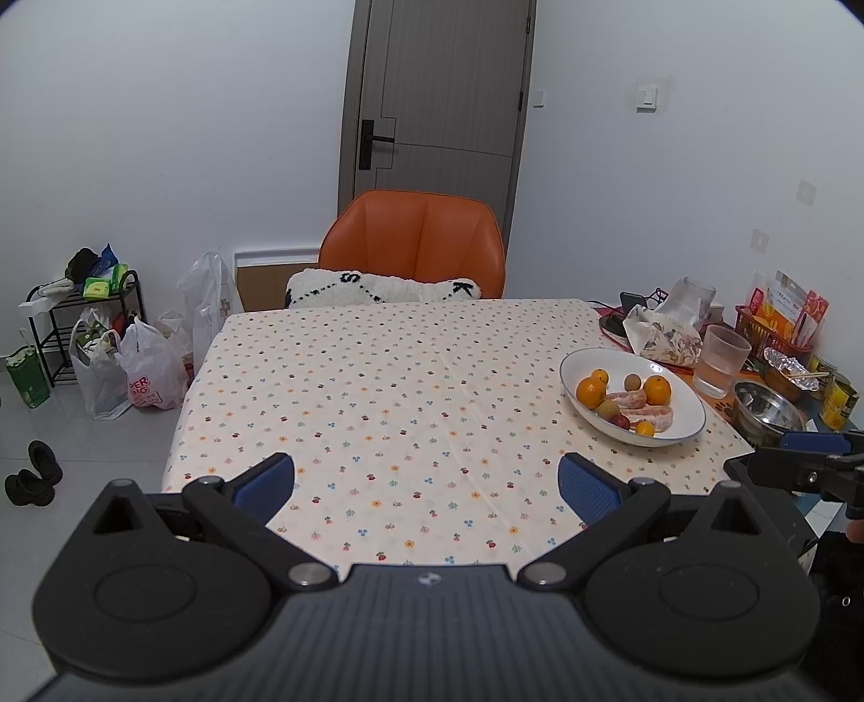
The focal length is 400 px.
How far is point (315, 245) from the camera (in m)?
1.792
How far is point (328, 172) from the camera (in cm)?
163.5
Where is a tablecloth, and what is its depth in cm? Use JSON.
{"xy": [389, 378], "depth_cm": 50.6}
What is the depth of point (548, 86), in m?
1.503
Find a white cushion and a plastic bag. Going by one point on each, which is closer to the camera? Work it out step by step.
White cushion: at (382, 288), depth: about 95.5 cm
Plastic bag: at (150, 374), depth: about 130.6 cm
Compare the depths: 95.5 < 130.6
Closer to the camera: white cushion
